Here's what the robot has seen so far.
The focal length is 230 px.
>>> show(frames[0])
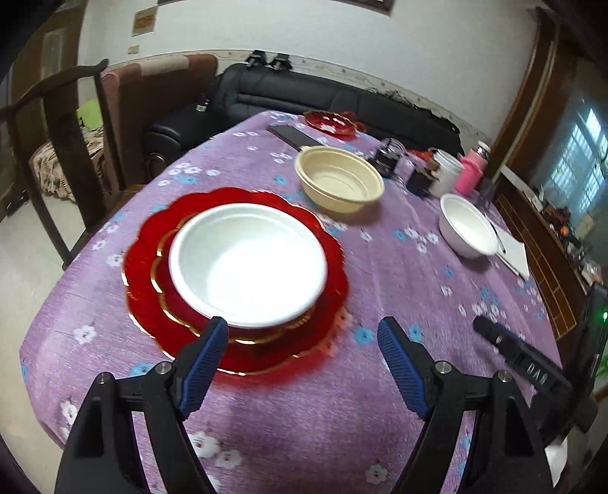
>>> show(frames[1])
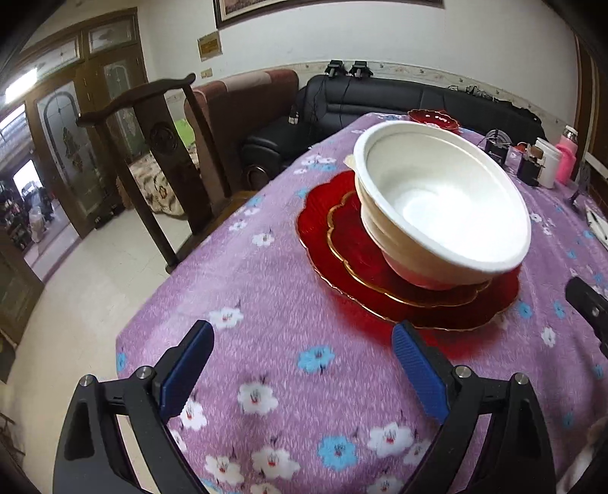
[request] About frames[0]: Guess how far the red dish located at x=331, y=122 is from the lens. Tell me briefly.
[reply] Approximately 0.656 m.
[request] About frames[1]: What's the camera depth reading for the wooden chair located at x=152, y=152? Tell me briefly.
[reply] Depth: 0.501 m.
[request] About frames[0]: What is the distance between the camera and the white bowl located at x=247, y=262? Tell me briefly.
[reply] Depth: 0.210 m.
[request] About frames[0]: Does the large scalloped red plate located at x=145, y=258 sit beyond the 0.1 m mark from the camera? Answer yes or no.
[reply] yes
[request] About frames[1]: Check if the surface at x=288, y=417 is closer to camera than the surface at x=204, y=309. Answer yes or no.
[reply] yes
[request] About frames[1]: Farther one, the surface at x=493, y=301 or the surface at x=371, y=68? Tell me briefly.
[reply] The farther one is the surface at x=371, y=68.
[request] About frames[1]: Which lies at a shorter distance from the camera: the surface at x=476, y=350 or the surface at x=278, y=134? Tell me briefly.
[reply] It's the surface at x=476, y=350.
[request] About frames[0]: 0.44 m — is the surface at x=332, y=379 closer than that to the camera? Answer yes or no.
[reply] yes
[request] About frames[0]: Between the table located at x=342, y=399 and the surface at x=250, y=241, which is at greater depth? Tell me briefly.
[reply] The surface at x=250, y=241 is further away.
